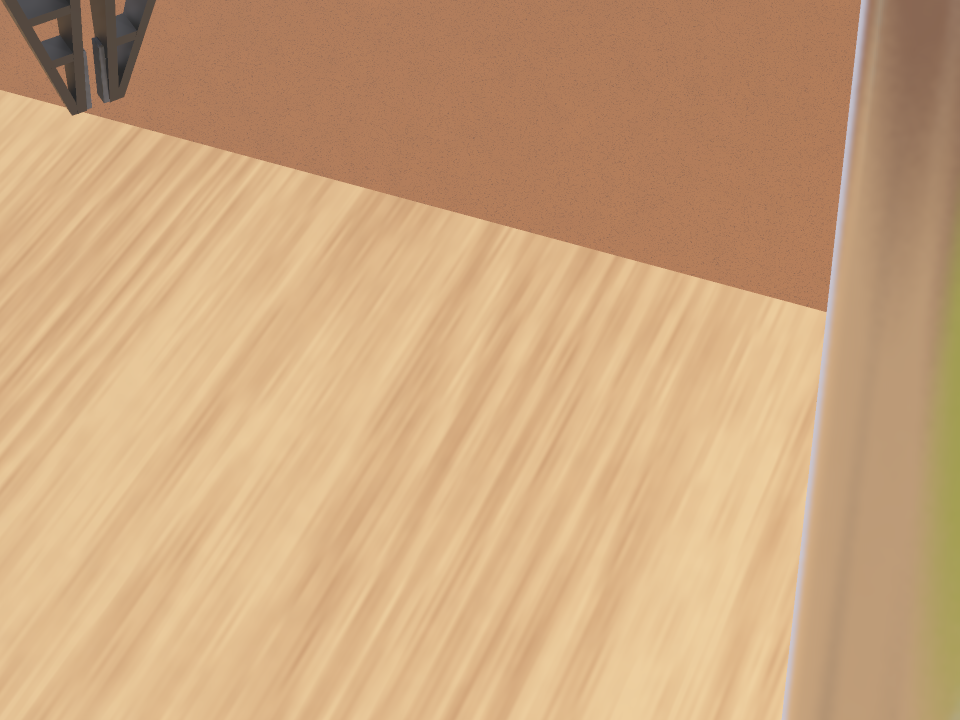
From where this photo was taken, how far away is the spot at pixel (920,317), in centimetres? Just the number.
19.2

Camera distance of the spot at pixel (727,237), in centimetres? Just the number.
236.4

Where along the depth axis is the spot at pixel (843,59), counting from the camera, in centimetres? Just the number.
262.8

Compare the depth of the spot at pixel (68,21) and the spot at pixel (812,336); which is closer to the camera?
spot at pixel (68,21)

